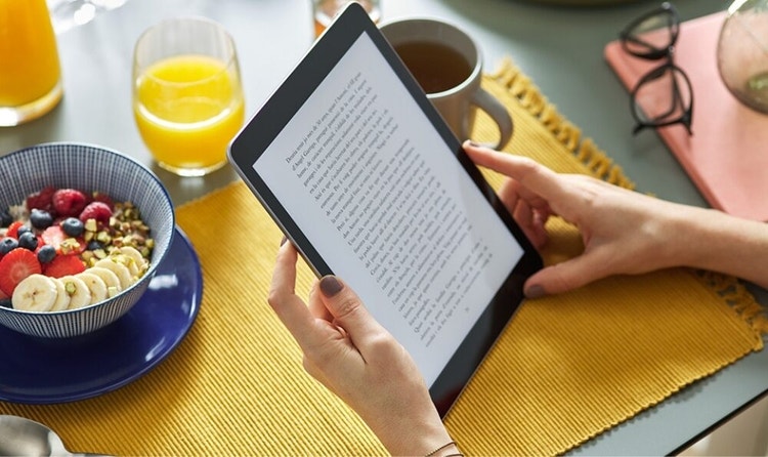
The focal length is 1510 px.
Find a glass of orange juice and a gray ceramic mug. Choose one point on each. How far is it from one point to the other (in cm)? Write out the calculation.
Glass of orange juice: at (186, 93), depth ≈ 105.2 cm
Gray ceramic mug: at (448, 73), depth ≈ 107.0 cm
Offset in the image plane ≈ 18.4 cm
Depth offset = 107.0 - 105.2 = 1.8 cm
Straight-line distance = sqrt(offset in the image plane^2 + depth offset^2) = sqrt(18.4^2 + 1.8^2) = 18.5 cm
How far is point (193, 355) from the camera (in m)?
0.98
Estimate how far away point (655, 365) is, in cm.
98.5
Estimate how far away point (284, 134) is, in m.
0.90
